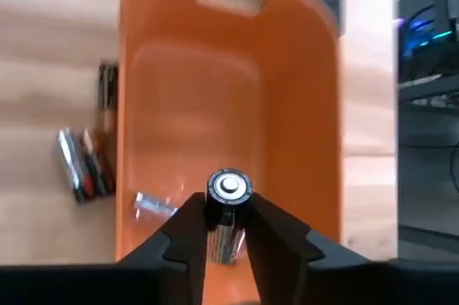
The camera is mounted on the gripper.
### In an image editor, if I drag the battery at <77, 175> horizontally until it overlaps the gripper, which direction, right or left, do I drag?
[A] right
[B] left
[A] right

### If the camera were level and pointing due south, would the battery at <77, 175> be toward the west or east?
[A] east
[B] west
[A] east

